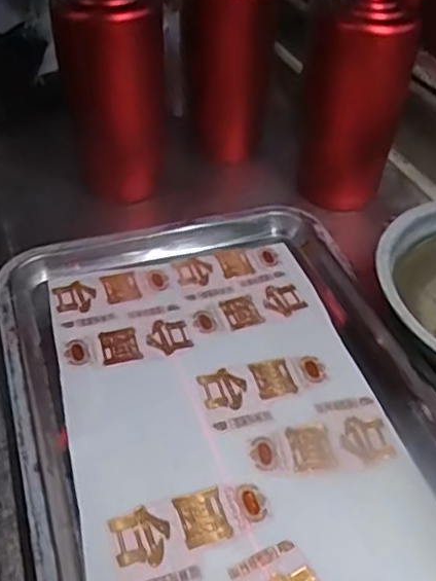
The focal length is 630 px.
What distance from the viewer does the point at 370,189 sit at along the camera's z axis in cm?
59.7

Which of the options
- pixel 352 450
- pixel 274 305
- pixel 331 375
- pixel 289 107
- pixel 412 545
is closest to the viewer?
pixel 412 545

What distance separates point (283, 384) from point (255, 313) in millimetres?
71

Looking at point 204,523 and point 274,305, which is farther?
point 274,305

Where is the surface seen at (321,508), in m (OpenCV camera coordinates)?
(0.059, 0.123, 0.362)

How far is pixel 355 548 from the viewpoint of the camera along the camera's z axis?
0.346 m

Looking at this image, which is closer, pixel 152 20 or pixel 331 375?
pixel 331 375

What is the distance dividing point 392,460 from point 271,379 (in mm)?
93

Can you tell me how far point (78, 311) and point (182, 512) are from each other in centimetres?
17.7

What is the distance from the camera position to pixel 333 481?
0.375 metres

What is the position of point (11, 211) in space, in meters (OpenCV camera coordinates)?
(-0.186, -0.072, 0.576)

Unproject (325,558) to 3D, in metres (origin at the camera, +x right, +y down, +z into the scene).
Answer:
(0.057, 0.143, 0.341)

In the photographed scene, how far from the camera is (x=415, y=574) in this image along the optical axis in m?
0.335

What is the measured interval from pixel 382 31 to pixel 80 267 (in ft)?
0.993

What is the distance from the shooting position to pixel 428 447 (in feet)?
1.291

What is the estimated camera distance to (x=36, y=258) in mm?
489

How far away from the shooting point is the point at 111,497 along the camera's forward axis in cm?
36.4

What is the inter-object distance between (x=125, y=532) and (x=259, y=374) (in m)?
0.138

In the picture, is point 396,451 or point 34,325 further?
point 34,325

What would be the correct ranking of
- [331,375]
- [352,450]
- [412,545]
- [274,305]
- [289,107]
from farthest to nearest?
[289,107] → [274,305] → [331,375] → [352,450] → [412,545]

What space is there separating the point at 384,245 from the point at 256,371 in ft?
0.432

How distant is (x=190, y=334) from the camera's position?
46.1cm

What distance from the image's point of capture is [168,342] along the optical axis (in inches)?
17.89
